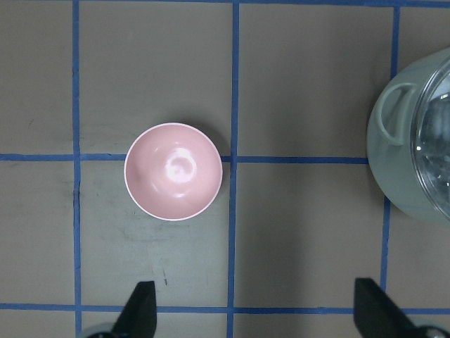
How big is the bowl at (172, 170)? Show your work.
Actual span ≈ 13.5 cm
Edge pixels: (138, 137), (208, 207)
Apparent span = sqrt((208 - 138)^2 + (207 - 137)^2) = 99 px
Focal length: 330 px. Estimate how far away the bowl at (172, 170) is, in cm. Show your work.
Distance from the camera = focal length * actual span / apparent span = 330 * 13.5 / 99 = 45.0 cm
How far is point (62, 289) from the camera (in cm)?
51.1
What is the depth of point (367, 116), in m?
0.498
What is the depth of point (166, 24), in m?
0.487
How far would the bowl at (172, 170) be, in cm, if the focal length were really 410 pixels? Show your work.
Distance from the camera = focal length * actual span / apparent span = 410 * 13.5 / 99 = 55.9 cm
